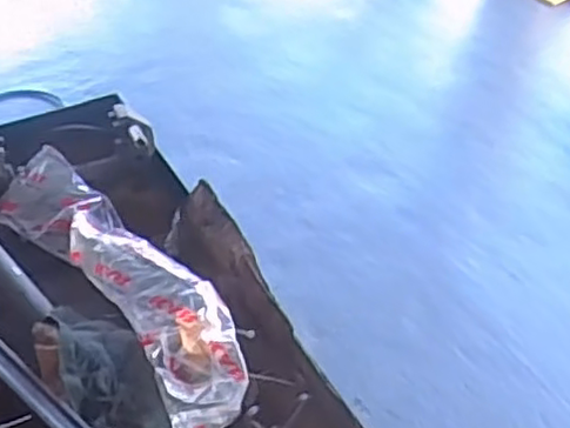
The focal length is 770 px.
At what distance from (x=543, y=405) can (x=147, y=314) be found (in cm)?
128.7

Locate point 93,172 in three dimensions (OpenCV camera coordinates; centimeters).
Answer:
(-22.9, -5.0, 90.8)

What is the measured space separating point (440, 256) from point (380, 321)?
288 mm

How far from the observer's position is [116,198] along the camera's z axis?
2.989 feet

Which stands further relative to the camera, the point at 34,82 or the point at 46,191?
the point at 34,82

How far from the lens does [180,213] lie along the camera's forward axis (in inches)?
33.00

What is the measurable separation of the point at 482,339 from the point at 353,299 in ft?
1.060

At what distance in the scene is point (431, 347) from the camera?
185.0 cm

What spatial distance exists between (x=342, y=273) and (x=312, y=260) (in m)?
0.087

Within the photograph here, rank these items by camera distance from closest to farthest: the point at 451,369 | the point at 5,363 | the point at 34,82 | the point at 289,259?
the point at 5,363 → the point at 451,369 → the point at 289,259 → the point at 34,82

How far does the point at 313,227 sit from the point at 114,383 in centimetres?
149.0

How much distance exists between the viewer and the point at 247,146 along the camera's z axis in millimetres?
2318

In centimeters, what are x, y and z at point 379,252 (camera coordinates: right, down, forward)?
(25.0, 10.2, 205.6)

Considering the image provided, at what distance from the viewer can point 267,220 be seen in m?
2.114

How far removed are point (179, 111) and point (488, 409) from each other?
1311mm

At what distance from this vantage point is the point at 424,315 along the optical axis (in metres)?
1.926

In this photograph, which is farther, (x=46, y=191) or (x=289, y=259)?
(x=289, y=259)

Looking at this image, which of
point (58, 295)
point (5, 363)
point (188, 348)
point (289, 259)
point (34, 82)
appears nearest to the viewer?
point (5, 363)

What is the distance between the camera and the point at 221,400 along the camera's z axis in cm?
64.2

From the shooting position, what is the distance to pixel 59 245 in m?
0.796

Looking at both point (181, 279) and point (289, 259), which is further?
point (289, 259)

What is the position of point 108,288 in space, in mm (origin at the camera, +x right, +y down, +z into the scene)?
(-169, 71, 724)

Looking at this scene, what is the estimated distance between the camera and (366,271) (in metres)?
2.006
